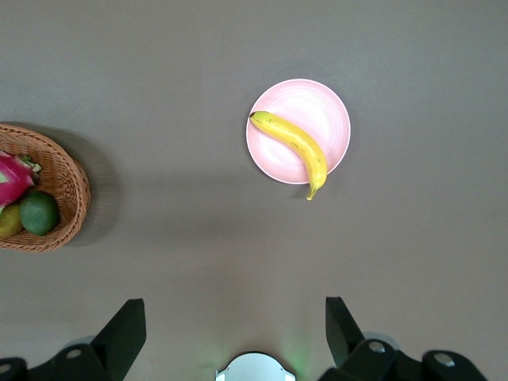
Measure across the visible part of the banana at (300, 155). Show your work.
Real size ≈ 16.5 cm
Opposite edges: (270, 112), (322, 185)
Apparent size = sqrt((322 - 270)^2 + (185 - 112)^2) = 90 px
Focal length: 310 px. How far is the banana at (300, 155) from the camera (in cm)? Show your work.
Depth = focal length * real size / apparent size = 310 * 16.5 / 90 = 56.8 cm
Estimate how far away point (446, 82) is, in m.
0.576
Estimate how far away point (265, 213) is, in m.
0.646
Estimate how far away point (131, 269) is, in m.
0.686
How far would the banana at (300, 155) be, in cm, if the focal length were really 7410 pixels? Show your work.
Depth = focal length * real size / apparent size = 7410 * 16.5 / 90 = 1358.5 cm
